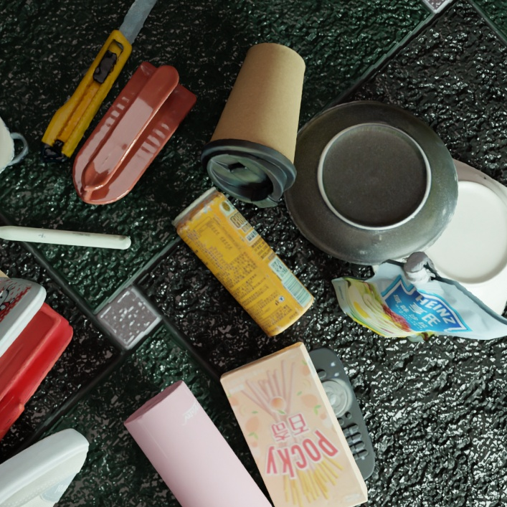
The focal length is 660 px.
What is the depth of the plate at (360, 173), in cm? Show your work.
Edge pixels: (284, 196), (458, 196)
Real span across the view ≈ 17.5 cm
Apparent span = 458 − 284 = 174 px
Depth = focal length × real span ÷ apparent span = 660 × 17.5 ÷ 174 = 66.4 cm
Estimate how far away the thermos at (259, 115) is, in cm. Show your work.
Edge pixels: (296, 52), (231, 196)
Real span across the view ≈ 15.3 cm
Apparent span = √((296 − 231)² + (196 − 52)²) = 158 px
Depth = focal length × real span ÷ apparent span = 660 × 15.3 ÷ 158 = 63.9 cm
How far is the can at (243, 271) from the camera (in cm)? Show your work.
Edge pixels: (191, 203), (296, 321)
Real span across the view ≈ 15.0 cm
Apparent span = √((296 − 191)² + (321 − 203)²) = 158 px
Depth = focal length × real span ÷ apparent span = 660 × 15.0 ÷ 158 = 62.7 cm
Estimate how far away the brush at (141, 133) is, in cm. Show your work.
Edge pixels: (176, 70), (84, 201)
Real span across the view ≈ 15.0 cm
Apparent span = √((176 − 84)² + (201 − 70)²) = 160 px
Depth = focal length × real span ÷ apparent span = 660 × 15.0 ÷ 160 = 61.9 cm
